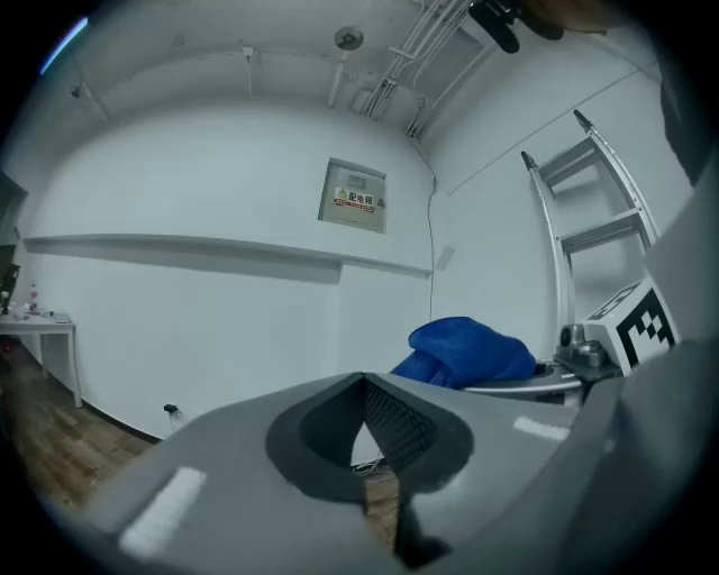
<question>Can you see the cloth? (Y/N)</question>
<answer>Y</answer>
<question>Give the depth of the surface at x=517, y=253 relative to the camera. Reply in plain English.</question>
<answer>Maybe 0.760 m.</answer>
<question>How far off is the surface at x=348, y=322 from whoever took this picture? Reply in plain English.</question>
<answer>Approximately 1.012 m.</answer>
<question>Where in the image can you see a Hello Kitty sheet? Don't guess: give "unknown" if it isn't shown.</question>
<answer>unknown</answer>
